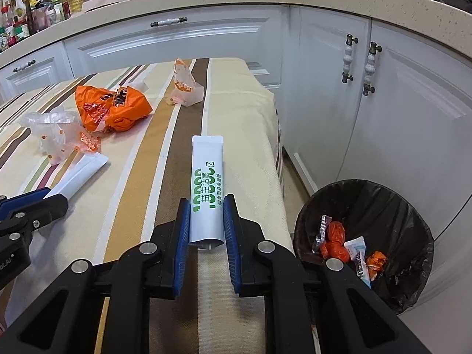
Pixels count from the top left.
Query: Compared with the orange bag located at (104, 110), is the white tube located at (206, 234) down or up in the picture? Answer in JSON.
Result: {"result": "down"}
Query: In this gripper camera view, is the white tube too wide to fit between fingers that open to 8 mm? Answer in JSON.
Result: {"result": true}
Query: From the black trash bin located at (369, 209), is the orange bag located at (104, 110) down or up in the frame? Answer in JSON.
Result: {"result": "up"}
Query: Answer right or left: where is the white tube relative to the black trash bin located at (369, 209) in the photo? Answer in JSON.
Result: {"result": "left"}
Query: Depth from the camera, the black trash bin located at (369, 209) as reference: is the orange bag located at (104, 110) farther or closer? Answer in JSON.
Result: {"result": "closer"}
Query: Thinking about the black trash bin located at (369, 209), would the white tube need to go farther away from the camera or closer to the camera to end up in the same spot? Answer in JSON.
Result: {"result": "farther"}
